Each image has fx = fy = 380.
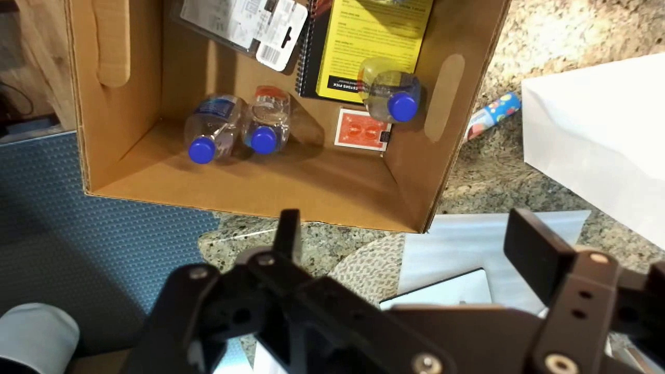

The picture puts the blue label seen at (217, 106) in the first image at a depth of 534 mm.
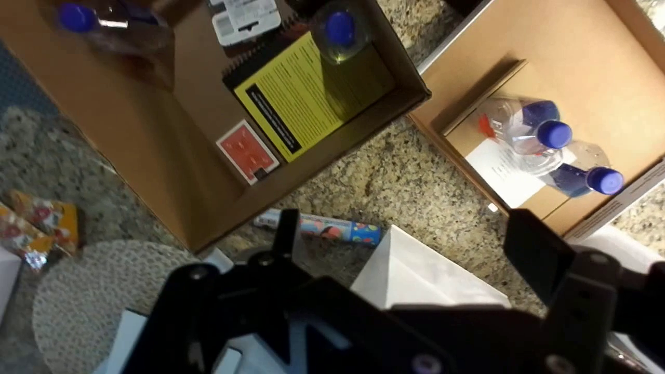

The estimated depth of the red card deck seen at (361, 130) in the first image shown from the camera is 649 mm.
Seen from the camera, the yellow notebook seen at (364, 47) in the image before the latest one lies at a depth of 565 mm.
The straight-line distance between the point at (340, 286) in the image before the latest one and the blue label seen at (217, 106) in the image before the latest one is 488 mm.
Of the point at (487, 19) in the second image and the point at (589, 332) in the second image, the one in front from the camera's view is the point at (589, 332) in the second image.
